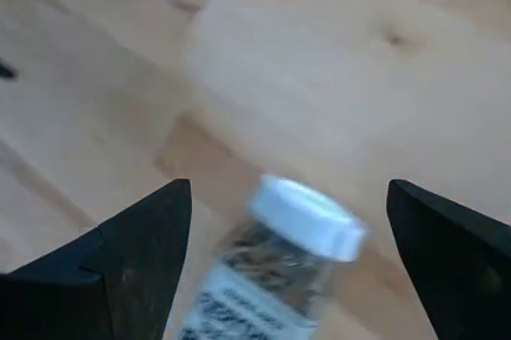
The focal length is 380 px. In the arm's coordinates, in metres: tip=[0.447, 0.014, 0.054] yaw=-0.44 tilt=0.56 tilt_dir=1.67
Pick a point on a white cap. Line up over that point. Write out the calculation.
White cap: pixel (302, 214)
Going straight down, the gripper lands at: (322, 188)
Gap right in the image ≈ -0.002 m
Gap up in the image ≈ -0.008 m
Image right, in the arm's axes = (cos(yaw), sin(yaw)) = (cos(-0.44), sin(-0.44)) = (0.905, -0.426)
Image up, in the arm's axes = (-sin(yaw), cos(yaw)) = (0.426, 0.905)
Move = gap right · image right + gap up · image up = -0.002 · (0.905, -0.426) + (-0.008) · (0.426, 0.905) = (-0.005, -0.006) m
Target = tip + move = (0.447, 0.014) + (-0.005, -0.006) = (0.442, 0.008) m
Length of the move = √((-0.005)² + (-0.006)²) = 0.008 m
Lined up before moving (within 0.02 m)? 0.008 < 0.02, so yes
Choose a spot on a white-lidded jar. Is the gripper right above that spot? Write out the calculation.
White-lidded jar: pixel (265, 293)
Going straight down, the gripper lands at: (322, 188)
Gap right in the image ≈ -0.015 m
Gap up in the image ≈ -0.035 m
Image right, in the arm's axes = (cos(yaw), sin(yaw)) = (cos(-0.44), sin(-0.44)) = (0.905, -0.426)
Image up, in the arm's axes = (-sin(yaw), cos(yaw)) = (0.426, 0.905)
Move = gap right · image right + gap up · image up = -0.015 · (0.905, -0.426) + (-0.035) · (0.426, 0.905) = (-0.028, -0.025) m
Target = tip + move = (0.447, 0.014) + (-0.028, -0.025) = (0.419, -0.011) m
Length of the move = √((-0.028)² + (-0.025)²) = 0.038 m
Lined up (within 0.02 m)? 0.038 ≥ 0.02, so no
